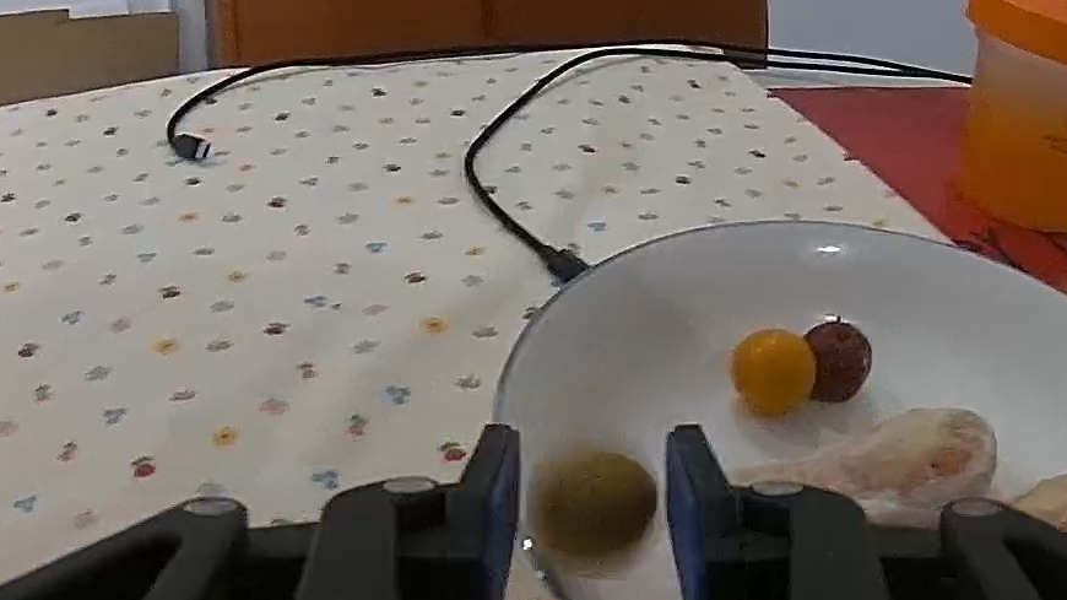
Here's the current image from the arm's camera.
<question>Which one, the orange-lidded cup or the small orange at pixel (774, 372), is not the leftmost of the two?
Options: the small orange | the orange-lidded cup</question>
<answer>the orange-lidded cup</answer>
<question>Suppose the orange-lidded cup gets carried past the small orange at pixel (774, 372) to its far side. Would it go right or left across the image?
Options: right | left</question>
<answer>left</answer>
